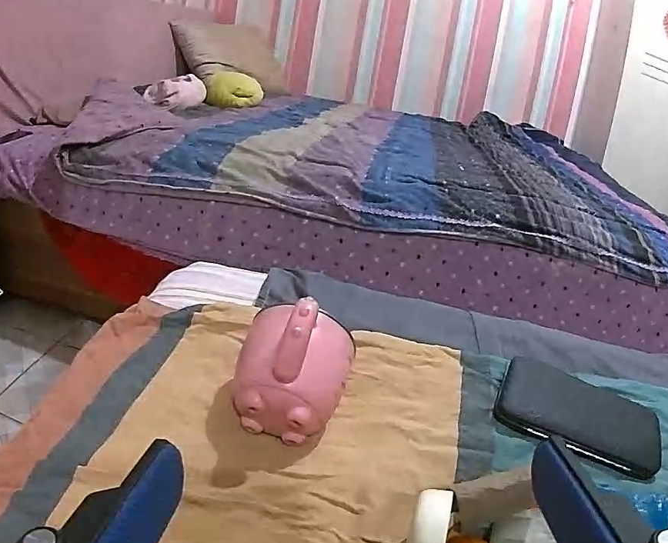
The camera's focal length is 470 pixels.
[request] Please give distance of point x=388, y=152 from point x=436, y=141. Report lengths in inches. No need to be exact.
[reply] About 19 inches.
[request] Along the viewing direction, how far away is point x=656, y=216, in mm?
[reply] About 1168 millimetres.
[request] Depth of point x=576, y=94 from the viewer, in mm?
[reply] About 2419 millimetres.
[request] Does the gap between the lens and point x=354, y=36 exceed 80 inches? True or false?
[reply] True.
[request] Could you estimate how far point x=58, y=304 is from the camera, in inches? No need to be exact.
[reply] About 47 inches.
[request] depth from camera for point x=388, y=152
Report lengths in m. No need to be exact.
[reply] About 1.15 metres.
